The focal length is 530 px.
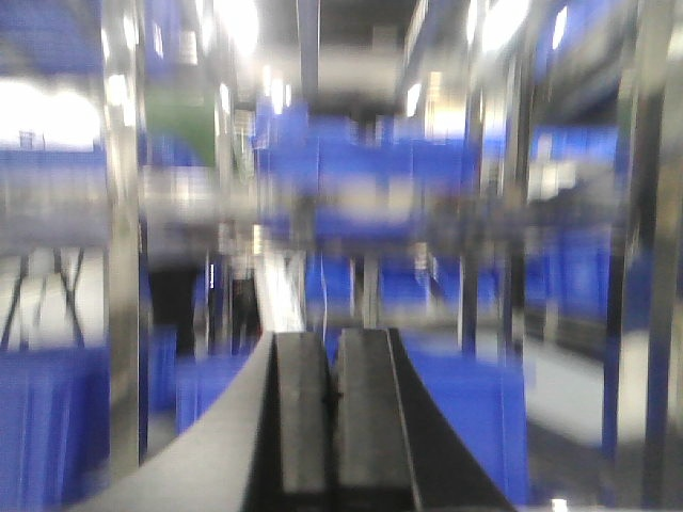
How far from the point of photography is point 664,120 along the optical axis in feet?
2.145

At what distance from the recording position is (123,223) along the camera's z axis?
65.1 centimetres

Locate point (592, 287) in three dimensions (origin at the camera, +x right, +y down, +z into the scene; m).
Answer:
(0.589, 0.123, 1.206)

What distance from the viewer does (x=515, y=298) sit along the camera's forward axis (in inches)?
52.51

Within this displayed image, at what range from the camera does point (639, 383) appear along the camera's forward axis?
0.683 metres

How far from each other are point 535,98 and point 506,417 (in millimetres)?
729

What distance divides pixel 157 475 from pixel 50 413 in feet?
2.256

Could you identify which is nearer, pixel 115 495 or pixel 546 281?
pixel 115 495

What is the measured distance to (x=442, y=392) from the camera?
67.5 centimetres

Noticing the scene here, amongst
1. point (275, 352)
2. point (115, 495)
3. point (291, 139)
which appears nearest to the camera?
point (115, 495)

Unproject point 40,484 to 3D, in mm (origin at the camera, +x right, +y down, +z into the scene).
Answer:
(-353, 305, 641)

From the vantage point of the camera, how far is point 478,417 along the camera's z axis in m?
0.673

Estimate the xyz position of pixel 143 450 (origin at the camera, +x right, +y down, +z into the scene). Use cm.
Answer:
(-23.9, 27.6, 67.5)

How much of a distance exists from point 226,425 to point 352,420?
20 millimetres

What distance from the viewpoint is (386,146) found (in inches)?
42.19

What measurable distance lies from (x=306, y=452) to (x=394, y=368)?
2.3 cm

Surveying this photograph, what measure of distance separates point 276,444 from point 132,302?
0.624 meters

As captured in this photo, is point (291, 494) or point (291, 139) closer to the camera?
point (291, 494)

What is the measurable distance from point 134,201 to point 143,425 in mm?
286

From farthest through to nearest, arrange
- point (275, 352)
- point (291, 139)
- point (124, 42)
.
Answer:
point (291, 139)
point (124, 42)
point (275, 352)

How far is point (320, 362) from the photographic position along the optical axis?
99 millimetres

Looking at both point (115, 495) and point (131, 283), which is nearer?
point (115, 495)

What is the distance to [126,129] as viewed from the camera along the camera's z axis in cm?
64.5
